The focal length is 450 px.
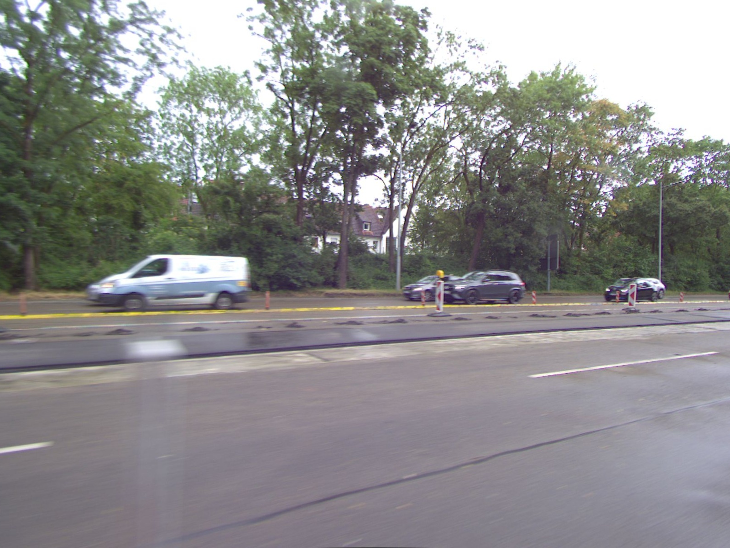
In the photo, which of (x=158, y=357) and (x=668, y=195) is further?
(x=668, y=195)

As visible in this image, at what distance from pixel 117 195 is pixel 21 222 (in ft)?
24.6

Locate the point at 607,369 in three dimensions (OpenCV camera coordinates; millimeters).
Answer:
(3926, 1488, 7165)

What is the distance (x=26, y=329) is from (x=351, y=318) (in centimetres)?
787

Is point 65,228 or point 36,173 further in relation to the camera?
point 65,228

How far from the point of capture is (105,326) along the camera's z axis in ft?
36.2

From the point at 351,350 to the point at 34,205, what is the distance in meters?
17.6

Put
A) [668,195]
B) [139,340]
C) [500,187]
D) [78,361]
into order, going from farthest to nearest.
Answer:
[668,195]
[500,187]
[139,340]
[78,361]

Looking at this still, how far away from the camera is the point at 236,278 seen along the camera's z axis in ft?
54.9

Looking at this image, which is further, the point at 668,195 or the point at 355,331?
the point at 668,195

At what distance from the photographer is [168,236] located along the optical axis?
74.0ft

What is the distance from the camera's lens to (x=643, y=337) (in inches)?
422

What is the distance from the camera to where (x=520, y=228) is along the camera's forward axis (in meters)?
33.1

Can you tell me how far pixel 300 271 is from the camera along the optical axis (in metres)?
25.3

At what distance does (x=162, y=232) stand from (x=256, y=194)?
501cm

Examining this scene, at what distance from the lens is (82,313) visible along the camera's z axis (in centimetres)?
1389

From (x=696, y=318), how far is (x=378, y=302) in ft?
40.0

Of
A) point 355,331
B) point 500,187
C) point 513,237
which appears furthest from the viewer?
point 500,187

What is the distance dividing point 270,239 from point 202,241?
4.46 m

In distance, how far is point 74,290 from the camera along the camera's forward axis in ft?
68.7

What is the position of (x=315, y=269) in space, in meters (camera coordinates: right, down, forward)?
(-2.94, -0.28, 27.00)

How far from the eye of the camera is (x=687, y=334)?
37.9 feet

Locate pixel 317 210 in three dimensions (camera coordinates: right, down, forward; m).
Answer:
(-3.42, -4.44, 32.79)
